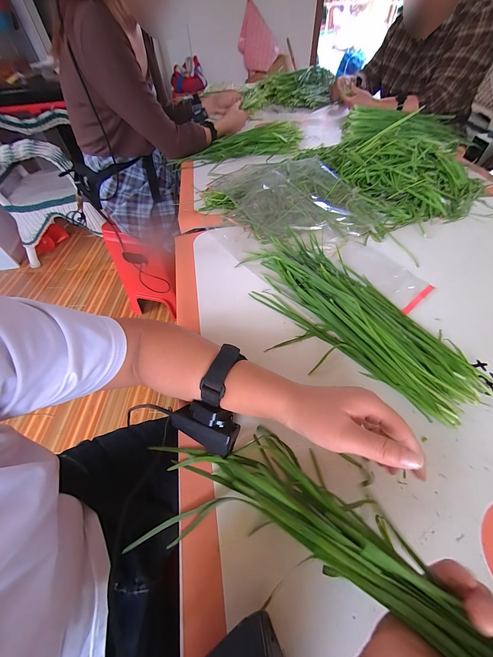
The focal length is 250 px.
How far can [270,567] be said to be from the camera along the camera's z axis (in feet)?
0.710

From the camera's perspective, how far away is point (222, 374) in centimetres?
26.2

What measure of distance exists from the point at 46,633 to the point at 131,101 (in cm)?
92.7

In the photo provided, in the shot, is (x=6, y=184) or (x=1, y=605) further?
(x=6, y=184)

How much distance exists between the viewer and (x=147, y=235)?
3.145 feet

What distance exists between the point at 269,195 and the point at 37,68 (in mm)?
1745

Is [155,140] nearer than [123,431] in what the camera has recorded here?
No

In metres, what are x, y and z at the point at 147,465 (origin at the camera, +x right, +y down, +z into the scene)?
(-0.143, 0.197, 0.365)

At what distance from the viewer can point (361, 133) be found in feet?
2.540

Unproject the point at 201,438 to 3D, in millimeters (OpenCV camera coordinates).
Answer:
(-46, 113, 262)

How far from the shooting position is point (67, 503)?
0.277m

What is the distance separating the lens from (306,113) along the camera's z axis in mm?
967

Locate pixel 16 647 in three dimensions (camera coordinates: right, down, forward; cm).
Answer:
(-16.8, 23.4, 18.6)

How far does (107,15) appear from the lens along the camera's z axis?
48.8 cm

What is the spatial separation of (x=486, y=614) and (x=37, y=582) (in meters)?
0.311

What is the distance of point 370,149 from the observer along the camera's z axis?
552 mm

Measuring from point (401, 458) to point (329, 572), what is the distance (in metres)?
0.119

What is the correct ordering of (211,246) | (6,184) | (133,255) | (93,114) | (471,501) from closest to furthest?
(471,501), (211,246), (93,114), (133,255), (6,184)

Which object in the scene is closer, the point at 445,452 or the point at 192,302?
the point at 445,452

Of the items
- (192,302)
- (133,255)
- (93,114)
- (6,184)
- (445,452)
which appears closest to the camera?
(445,452)

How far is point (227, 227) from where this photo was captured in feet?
1.748

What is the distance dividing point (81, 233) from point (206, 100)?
130.1cm

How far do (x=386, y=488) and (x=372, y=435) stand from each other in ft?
0.347
